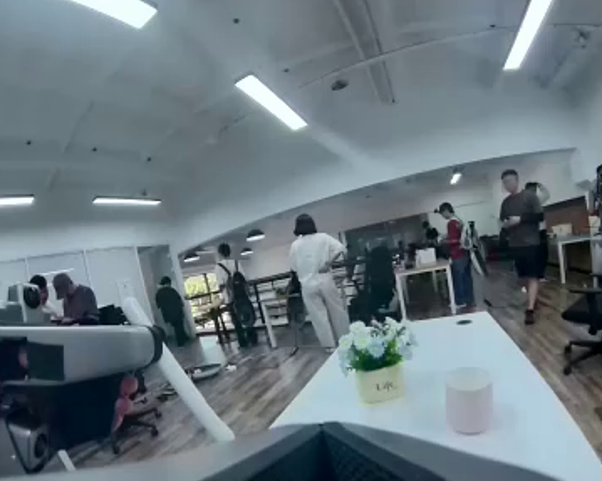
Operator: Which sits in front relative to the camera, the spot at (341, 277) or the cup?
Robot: the cup
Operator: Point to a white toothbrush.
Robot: white toothbrush not found
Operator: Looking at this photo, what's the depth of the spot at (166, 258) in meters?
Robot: about 5.6m
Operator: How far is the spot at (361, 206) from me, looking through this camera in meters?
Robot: about 5.0m
